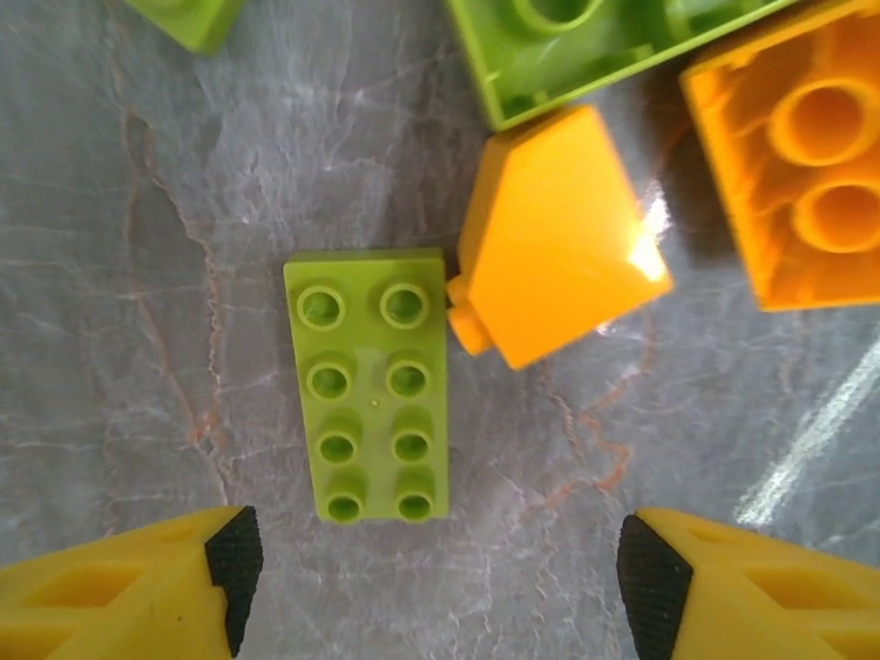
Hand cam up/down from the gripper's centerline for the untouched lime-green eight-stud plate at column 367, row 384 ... up
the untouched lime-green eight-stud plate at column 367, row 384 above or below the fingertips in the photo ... above
